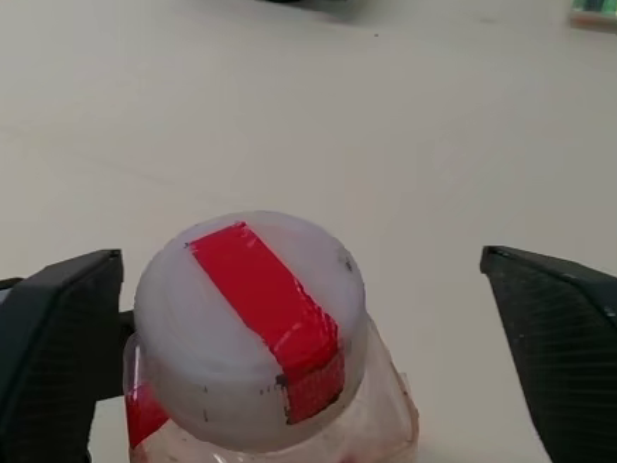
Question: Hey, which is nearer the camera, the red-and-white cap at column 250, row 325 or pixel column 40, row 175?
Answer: The red-and-white cap at column 250, row 325.

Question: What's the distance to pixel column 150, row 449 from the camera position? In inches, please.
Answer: Around 3.8 inches.

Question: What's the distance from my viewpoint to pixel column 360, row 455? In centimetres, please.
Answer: Around 9.8 centimetres.

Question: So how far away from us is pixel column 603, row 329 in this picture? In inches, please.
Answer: Around 2.9 inches.

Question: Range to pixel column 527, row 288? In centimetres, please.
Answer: Around 9.3 centimetres.

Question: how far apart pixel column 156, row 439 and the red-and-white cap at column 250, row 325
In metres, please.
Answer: Around 0.032 metres.

